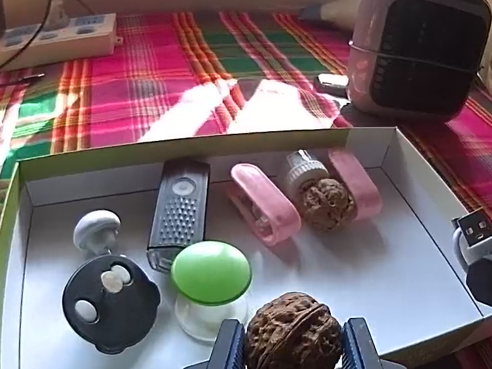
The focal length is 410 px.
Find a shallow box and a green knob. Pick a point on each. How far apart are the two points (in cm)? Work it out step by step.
Shallow box: at (389, 269), depth ~ 22.0 cm
Green knob: at (211, 272), depth ~ 16.0 cm
Difference across the image ~ 8.7 cm
Depth difference = 22.0 - 16.0 = 6.0 cm
Distance = sqrt(difference across the image**2 + depth difference**2) = sqrt(8.7**2 + 6.0**2) = 10.6 cm
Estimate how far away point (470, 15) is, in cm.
27.1
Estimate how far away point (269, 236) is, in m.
0.21
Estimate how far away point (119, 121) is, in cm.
27.3
